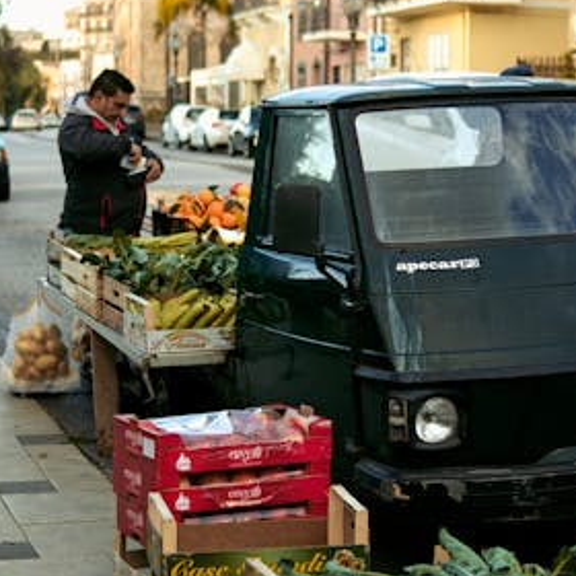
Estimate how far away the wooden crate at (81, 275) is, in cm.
912.5
